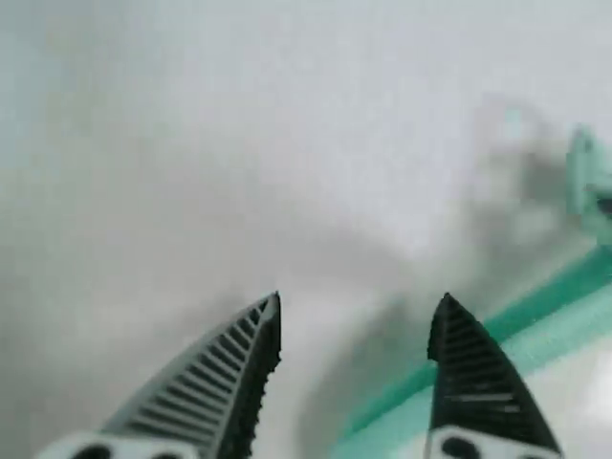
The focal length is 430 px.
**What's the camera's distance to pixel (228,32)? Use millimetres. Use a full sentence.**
Pixel (228,32) has a depth from the camera of 142mm.

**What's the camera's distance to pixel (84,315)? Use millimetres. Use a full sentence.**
Pixel (84,315) has a depth from the camera of 149mm.

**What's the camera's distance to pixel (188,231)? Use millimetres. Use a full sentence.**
Pixel (188,231) has a depth from the camera of 145mm.

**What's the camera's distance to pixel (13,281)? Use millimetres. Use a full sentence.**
Pixel (13,281) has a depth from the camera of 150mm.

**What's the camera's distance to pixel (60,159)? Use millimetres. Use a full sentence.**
Pixel (60,159) has a depth from the camera of 147mm.

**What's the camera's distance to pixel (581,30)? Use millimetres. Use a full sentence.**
Pixel (581,30) has a depth from the camera of 141mm.

